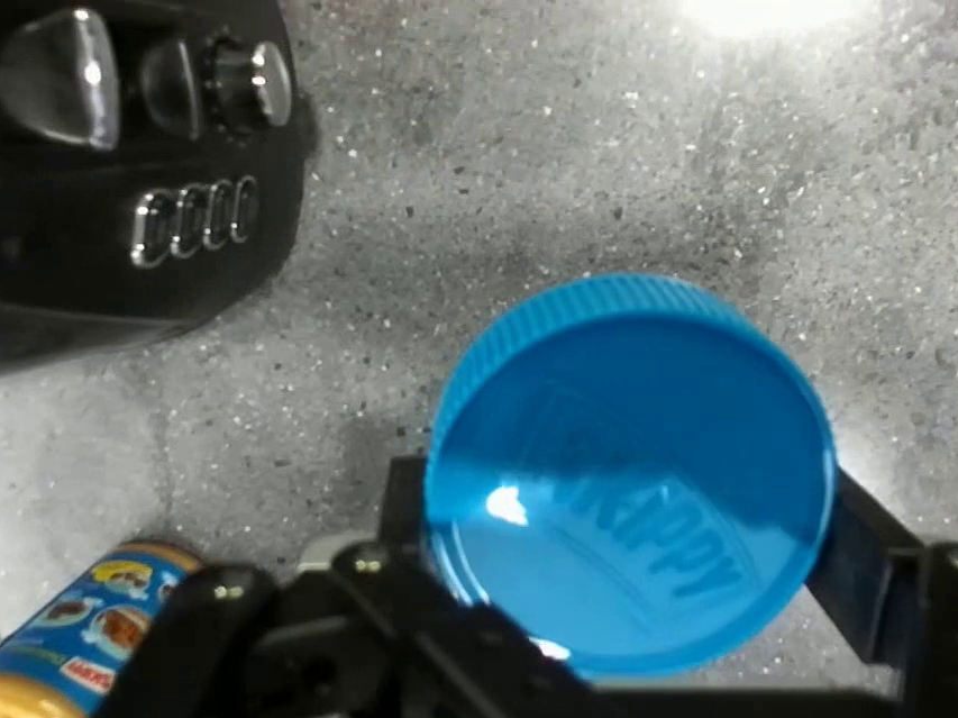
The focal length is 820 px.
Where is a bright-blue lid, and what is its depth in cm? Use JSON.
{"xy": [630, 481], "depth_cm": 14.7}
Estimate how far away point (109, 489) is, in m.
0.371
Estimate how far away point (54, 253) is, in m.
0.182
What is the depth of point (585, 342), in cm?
14.0
